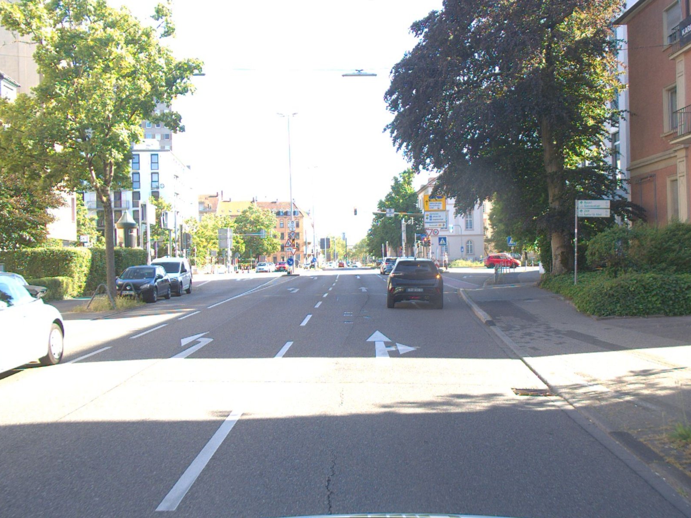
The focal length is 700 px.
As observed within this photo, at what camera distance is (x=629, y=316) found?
643 inches

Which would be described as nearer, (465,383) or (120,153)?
(465,383)

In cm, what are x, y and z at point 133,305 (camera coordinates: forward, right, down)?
(2593, -780, 164)

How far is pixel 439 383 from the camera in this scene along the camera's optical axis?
8.85 metres

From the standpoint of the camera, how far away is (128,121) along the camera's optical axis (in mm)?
24407

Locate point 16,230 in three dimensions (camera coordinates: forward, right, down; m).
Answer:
(32.39, -15.02, -1.24)

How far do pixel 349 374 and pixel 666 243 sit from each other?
14190 mm

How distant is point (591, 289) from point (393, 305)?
6.07 m

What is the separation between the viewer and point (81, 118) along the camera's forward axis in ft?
78.7

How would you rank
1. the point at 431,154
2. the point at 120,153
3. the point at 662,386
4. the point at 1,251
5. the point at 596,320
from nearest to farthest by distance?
the point at 662,386
the point at 596,320
the point at 120,153
the point at 431,154
the point at 1,251

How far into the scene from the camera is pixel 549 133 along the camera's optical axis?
3010 cm

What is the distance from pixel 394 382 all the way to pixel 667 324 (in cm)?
810

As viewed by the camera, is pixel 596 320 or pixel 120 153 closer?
pixel 596 320

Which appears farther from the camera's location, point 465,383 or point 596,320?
point 596,320

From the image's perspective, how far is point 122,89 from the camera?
22.3 metres

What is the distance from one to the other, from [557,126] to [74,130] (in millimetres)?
17221

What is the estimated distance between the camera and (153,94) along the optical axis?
2380 cm

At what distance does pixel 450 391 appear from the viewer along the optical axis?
8.31m

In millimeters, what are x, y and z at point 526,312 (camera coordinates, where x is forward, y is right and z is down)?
(18073, 4721, 1324)

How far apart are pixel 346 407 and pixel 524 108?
2184 cm

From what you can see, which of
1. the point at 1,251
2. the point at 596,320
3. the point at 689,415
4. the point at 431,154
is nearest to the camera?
the point at 689,415

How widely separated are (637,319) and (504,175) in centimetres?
1453

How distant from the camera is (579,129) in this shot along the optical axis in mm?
29042
